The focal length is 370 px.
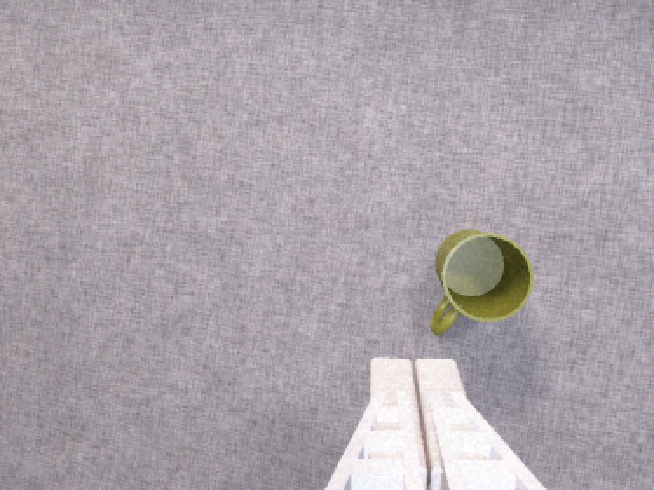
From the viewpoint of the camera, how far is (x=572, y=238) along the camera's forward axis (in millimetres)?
365

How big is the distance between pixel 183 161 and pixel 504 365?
43.4cm

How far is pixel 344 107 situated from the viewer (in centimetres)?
41.1

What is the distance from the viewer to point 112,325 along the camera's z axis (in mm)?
496

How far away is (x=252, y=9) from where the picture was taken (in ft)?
1.40

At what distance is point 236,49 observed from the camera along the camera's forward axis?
43.5 cm

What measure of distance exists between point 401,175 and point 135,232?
0.33 metres

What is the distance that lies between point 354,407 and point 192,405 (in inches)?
7.68

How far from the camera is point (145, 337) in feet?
1.60

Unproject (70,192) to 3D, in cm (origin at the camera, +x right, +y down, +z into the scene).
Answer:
(-31.2, -6.8, 49.7)

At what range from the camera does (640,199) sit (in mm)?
346

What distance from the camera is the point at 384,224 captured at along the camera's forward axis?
410 millimetres

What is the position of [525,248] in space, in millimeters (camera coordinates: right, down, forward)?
(215, 3, 377)

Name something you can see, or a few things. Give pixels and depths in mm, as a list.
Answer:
- mug (482, 278): 386 mm

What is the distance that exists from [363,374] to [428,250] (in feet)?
0.52
